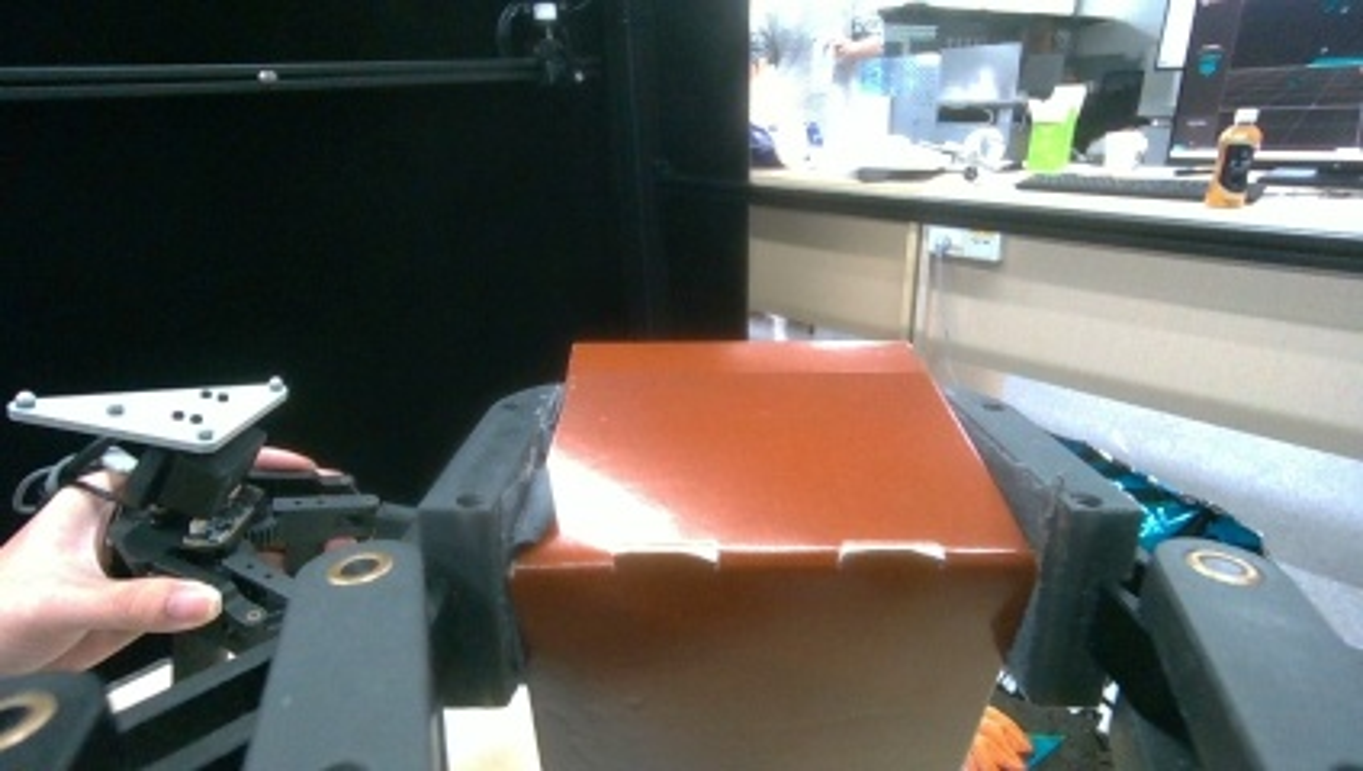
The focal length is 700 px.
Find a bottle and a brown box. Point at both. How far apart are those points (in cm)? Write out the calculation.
Bottle: pixel (1242, 136), depth: about 118.4 cm
Brown box: pixel (773, 586), depth: about 7.1 cm
Gap in the image plane: about 105.0 cm
Depth gap = 118.4 - 7.1 = 111.3 cm
Straight-line distance = sqrt(gap in the image plane^2 + depth gap^2) = sqrt(105.0^2 + 111.3^2) = 153.0 cm
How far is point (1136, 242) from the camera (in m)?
0.95
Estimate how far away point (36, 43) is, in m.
0.91
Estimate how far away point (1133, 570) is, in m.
0.07
